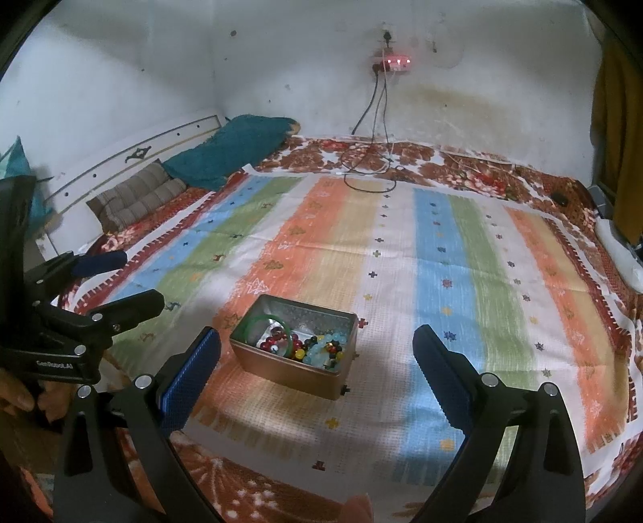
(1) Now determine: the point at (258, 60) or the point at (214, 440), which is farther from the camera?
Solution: the point at (258, 60)
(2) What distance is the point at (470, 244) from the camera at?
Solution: ~504 millimeters
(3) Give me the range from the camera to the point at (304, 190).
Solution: ~749 millimeters
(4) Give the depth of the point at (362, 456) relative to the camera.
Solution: ~202 millimeters
